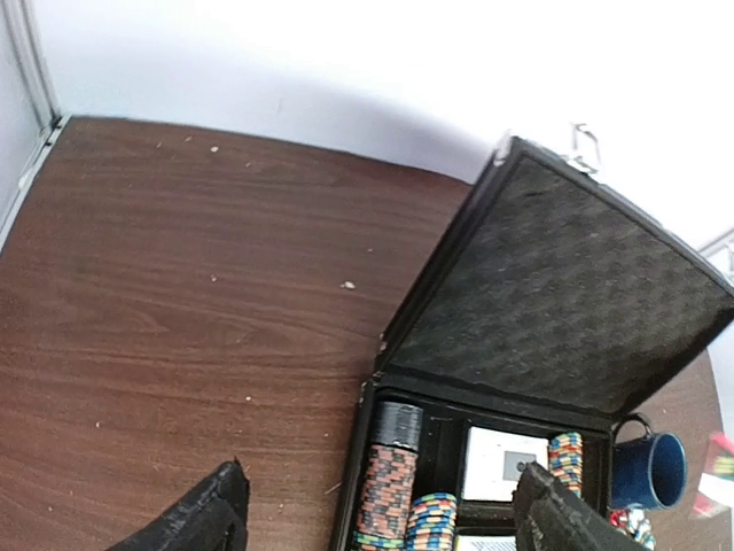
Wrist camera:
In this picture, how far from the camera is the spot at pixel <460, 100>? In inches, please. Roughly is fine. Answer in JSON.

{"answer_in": 15}

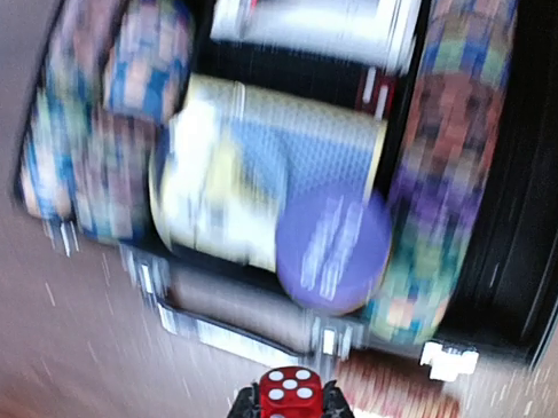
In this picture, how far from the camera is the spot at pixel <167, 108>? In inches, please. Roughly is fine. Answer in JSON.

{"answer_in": 7}

